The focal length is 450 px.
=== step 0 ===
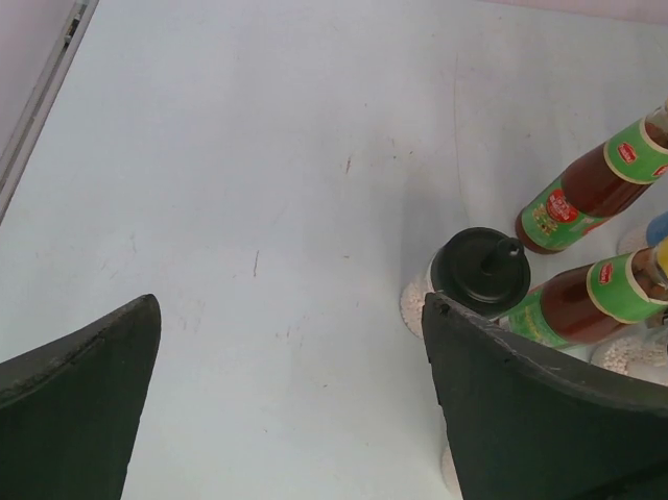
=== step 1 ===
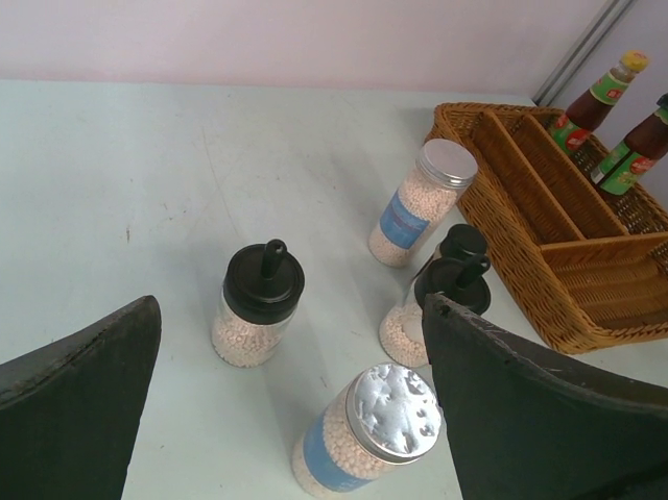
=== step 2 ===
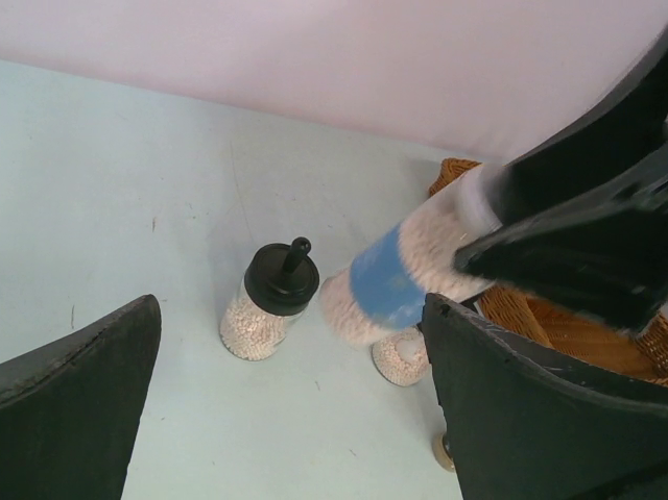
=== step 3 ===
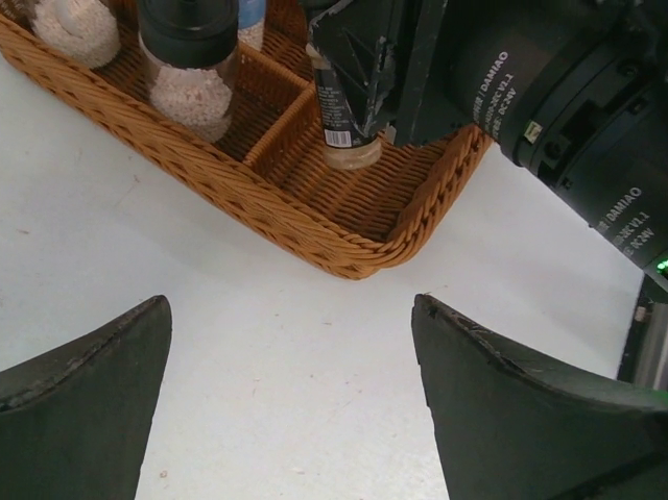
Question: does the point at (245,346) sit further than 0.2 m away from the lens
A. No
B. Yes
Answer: B. Yes

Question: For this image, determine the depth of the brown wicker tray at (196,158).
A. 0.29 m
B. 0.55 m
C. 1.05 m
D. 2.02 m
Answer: A. 0.29 m

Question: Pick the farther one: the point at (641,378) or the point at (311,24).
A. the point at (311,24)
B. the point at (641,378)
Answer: B. the point at (641,378)

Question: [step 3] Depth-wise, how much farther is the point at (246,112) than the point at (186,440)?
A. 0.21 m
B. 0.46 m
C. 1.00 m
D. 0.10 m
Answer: D. 0.10 m

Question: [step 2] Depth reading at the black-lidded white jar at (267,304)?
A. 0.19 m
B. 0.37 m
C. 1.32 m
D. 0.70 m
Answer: B. 0.37 m

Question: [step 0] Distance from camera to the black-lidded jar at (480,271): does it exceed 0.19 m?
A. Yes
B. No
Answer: A. Yes

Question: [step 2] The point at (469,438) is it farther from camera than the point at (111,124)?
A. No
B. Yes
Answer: A. No

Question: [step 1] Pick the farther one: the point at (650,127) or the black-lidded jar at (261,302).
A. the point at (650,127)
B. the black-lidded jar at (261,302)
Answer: A. the point at (650,127)

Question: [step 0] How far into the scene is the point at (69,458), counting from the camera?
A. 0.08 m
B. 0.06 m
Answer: A. 0.08 m

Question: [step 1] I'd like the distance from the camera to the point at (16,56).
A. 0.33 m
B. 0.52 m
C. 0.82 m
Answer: B. 0.52 m

